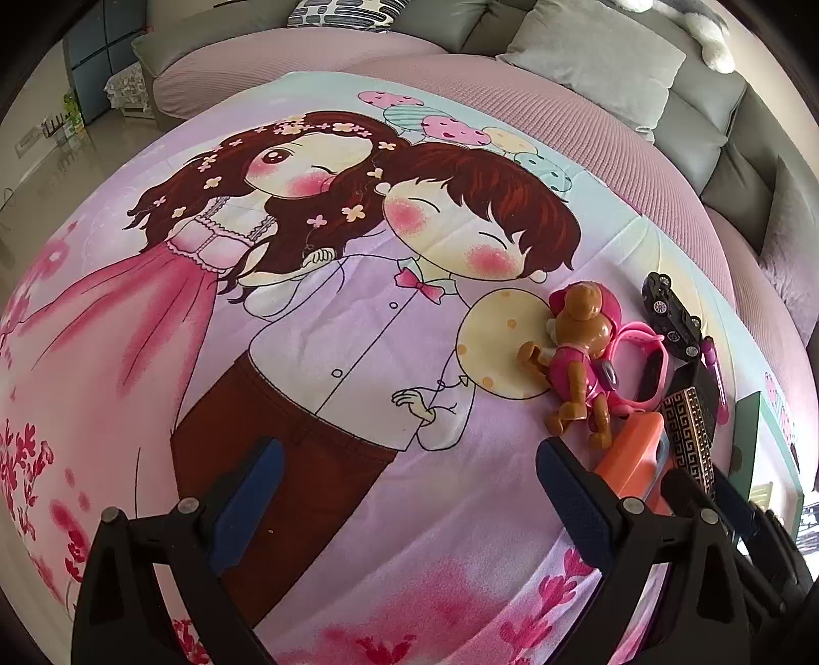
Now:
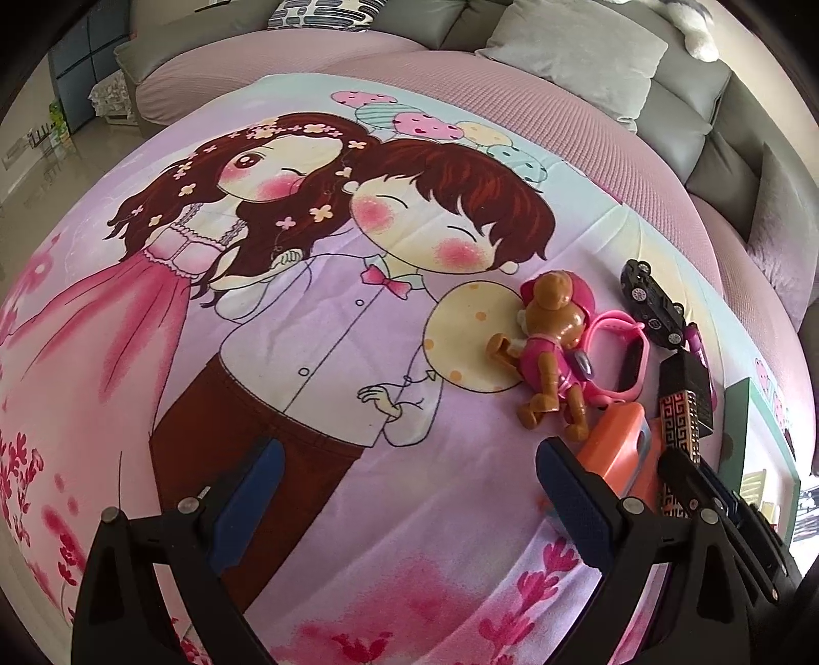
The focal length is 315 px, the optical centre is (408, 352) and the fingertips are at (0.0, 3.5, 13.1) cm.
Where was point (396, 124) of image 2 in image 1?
[425, 126]
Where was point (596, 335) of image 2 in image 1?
[619, 346]
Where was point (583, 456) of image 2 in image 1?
[605, 464]
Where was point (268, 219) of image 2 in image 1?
[299, 216]
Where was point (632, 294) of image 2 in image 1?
[654, 306]
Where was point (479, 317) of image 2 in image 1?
[510, 325]
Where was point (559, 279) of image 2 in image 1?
[589, 290]
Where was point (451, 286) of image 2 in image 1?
[483, 293]
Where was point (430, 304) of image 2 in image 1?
[463, 310]
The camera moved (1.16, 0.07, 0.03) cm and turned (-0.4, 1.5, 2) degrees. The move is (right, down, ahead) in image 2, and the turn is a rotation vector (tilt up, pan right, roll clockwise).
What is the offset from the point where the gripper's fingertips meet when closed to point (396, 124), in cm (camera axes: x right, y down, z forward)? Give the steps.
Same point in image 1: (425, 126)
Lens distortion: too large to triangulate
Estimated depth ≈ 21.8 cm
Right of the camera ≈ -1.0 cm
Down from the camera ≈ -19.6 cm
From the fingertips = (right, down, depth) - fingertips = (-1.0, -19.6, 21.8) - (0.0, 3.5, 13.1) = (-1.0, -23.1, 8.7) cm
Between the fingers? no
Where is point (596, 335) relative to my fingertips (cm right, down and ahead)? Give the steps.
Same point in image 1: (619, 346)
Lens distortion: too large to triangulate
Estimated depth ≈ 16.6 cm
Right of the camera ≈ 11.4 cm
Down from the camera ≈ -1.0 cm
From the fingertips = (right, down, depth) - fingertips = (11.4, -1.0, 16.6) - (0.0, 3.5, 13.1) = (11.4, -4.5, 3.5) cm
Between the fingers? no
